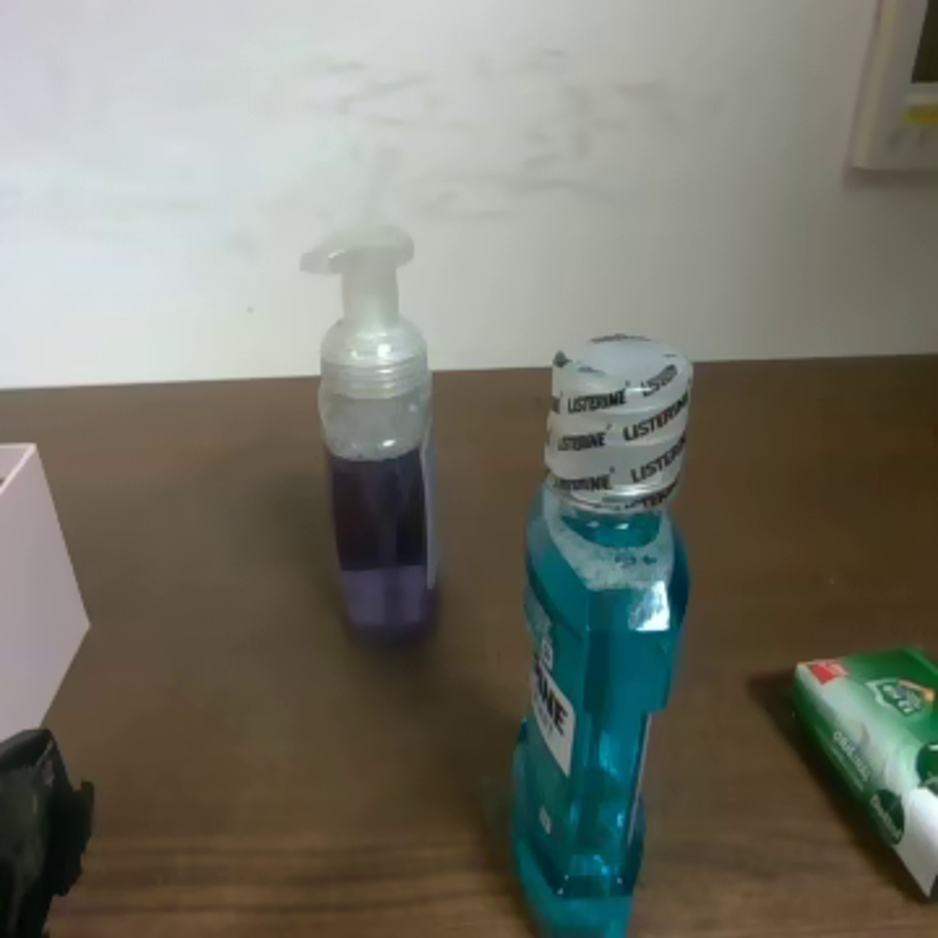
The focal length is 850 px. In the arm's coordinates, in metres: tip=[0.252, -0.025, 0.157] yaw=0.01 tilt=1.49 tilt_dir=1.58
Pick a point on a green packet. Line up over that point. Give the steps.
Green packet: pixel (881, 702)
Where the gripper would land: below the picture
Offset right in the picture ~ 0.142 m
Offset up in the picture ~ 0.151 m
Picture right, in the arm's axes = (cos(yaw), sin(yaw)) = (cos(0.01), sin(0.01)) = (1.000, 0.010)
Picture up, in the arm's axes = (-sin(yaw), cos(yaw)) = (-0.010, 1.000)
Move = offset right * picture right + offset up * picture up = 0.142 * (1.000, 0.010) + 0.151 * (-0.010, 1.000) = (0.140, 0.152) m
New position = tip + move = (0.252, -0.025) + (0.140, 0.152) = (0.392, 0.127) m
Distance to move = sqrt(0.140**2 + 0.152**2) = 0.207 m
Lined up before the move (within 0.02 m)? 0.207 >= 0.02, so no
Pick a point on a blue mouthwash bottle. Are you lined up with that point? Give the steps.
Blue mouthwash bottle: pixel (603, 545)
Where the gripper would land: below the picture
Offset right in the picture ~ 0.029 m
Offset up in the picture ~ 0.092 m
Picture right, in the arm's axes = (cos(yaw), sin(yaw)) = (cos(0.01), sin(0.01)) = (1.000, 0.010)
Picture up, in the arm's axes = (-sin(yaw), cos(yaw)) = (-0.010, 1.000)
Move = offset right * picture right + offset up * picture up = 0.029 * (1.000, 0.010) + 0.092 * (-0.010, 1.000) = (0.028, 0.092) m
New position = tip + move = (0.252, -0.025) + (0.028, 0.092) = (0.280, 0.067) m
Distance to move = sqrt(0.028**2 + 0.092**2) = 0.096 m
Lined up (within 0.02 m)? 0.096 >= 0.02, so no
